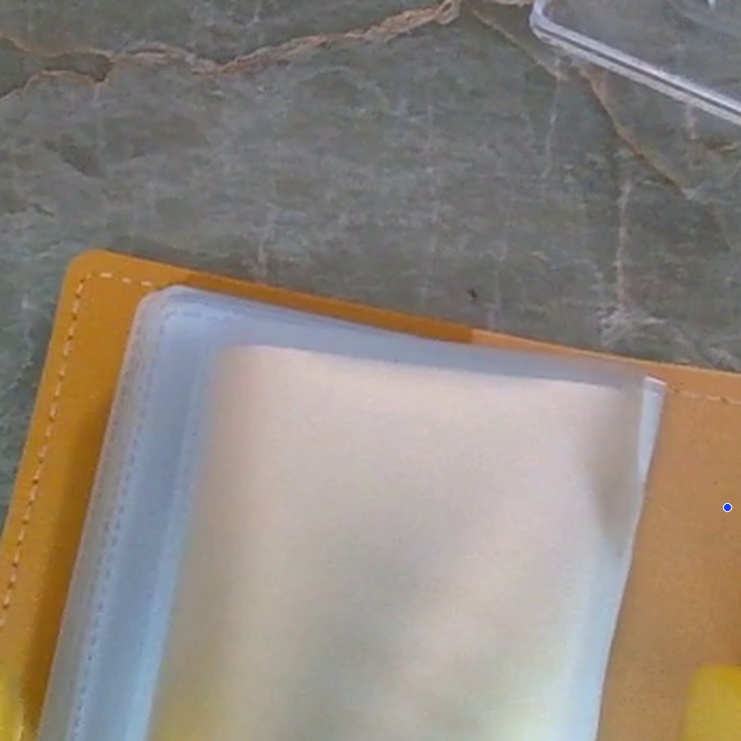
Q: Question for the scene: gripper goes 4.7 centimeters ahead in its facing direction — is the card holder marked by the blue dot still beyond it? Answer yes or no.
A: No
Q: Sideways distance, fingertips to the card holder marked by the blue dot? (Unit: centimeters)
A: right: 4.8
